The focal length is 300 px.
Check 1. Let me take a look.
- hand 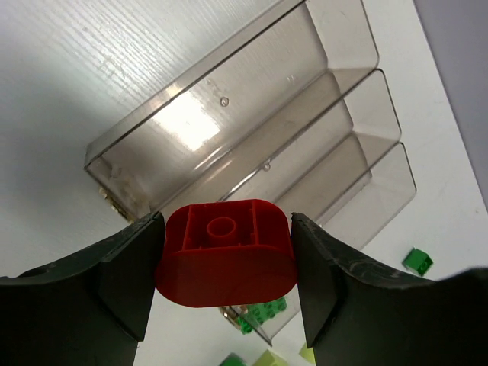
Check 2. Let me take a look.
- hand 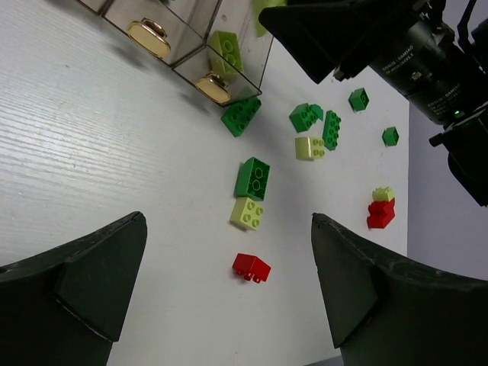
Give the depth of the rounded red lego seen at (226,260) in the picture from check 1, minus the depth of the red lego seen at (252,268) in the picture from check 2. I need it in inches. -8.8
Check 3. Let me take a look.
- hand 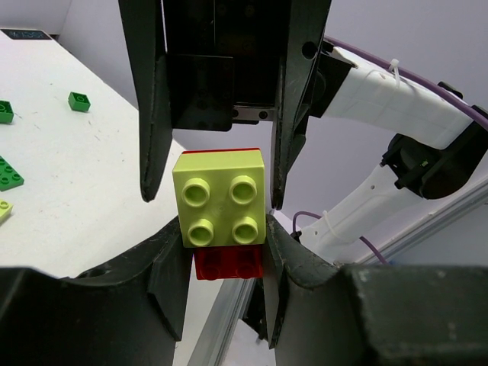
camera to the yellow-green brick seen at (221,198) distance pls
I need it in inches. 4.1
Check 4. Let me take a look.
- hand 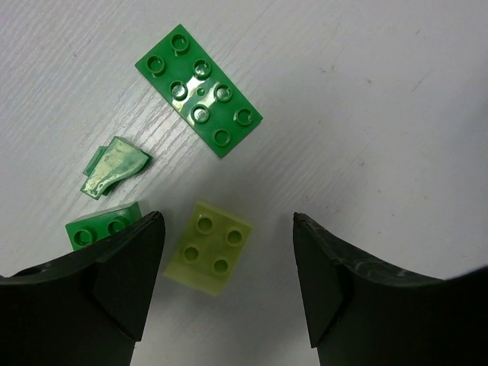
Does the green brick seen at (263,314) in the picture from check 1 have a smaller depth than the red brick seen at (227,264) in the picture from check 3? no
